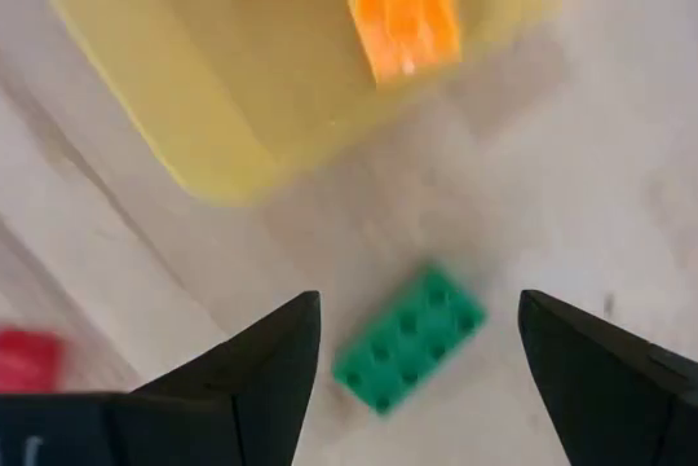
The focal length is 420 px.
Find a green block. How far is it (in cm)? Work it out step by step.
Location: (432, 316)
Edge pixels: (355, 394), (461, 288)
Size in the image = sqrt((461 - 355)**2 + (394 - 288)**2) = 150 px
Real size ~ 6.2 cm
Depth = focal length * real size / size in the image = 420 * 6.2 / 150 = 17.4 cm
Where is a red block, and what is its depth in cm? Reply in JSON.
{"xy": [16, 361], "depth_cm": 17.0}
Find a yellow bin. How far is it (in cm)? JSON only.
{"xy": [237, 75], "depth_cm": 15.5}
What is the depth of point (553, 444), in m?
0.195
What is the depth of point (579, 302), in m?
0.178
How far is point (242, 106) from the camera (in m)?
0.157
